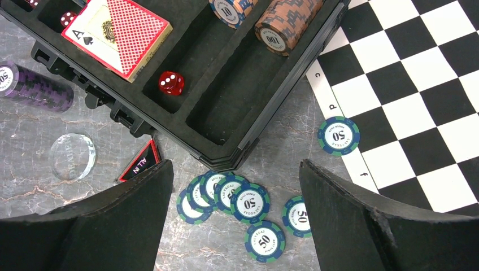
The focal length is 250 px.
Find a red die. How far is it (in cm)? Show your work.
Position in the image: (171, 81)
Opposite edges: (159, 80), (183, 86)
Apparent size = sqrt((183 - 159)^2 + (86 - 80)^2) = 25 px
Actual size ≈ 2.3 cm
Depth = focal length * actual size / apparent size = 250 * 2.3 / 25 = 23.0 cm
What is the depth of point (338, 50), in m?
0.258
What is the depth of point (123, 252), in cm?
8.5
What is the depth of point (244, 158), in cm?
22.4
